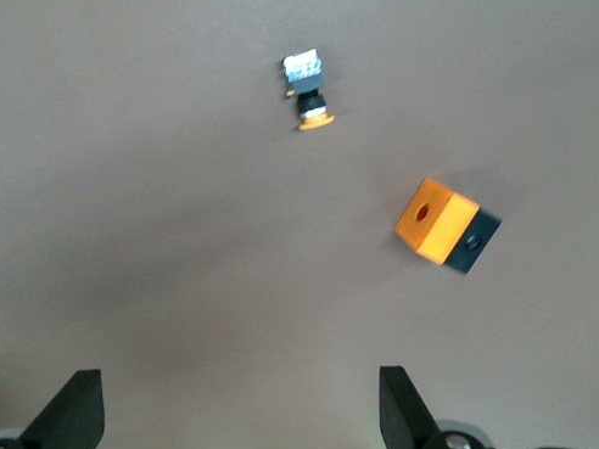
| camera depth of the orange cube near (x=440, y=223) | 48.7 cm. |
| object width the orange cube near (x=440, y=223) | 9.5 cm. |
